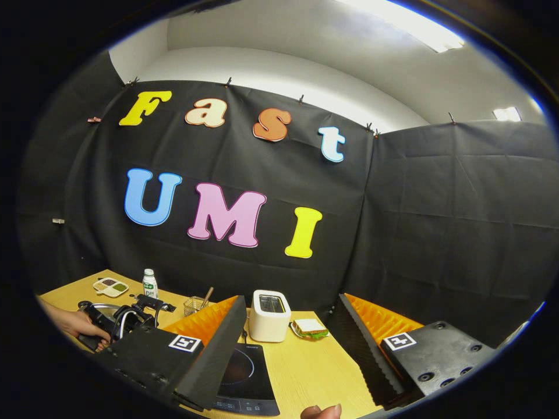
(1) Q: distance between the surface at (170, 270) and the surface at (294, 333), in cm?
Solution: 72.3
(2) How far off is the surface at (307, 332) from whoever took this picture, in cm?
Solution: 53.6
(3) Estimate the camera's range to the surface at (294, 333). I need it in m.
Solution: 0.578
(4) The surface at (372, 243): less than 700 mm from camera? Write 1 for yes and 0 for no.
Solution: 0
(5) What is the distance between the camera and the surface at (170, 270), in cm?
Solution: 84.1
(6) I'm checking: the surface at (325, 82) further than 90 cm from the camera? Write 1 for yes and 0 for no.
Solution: 1
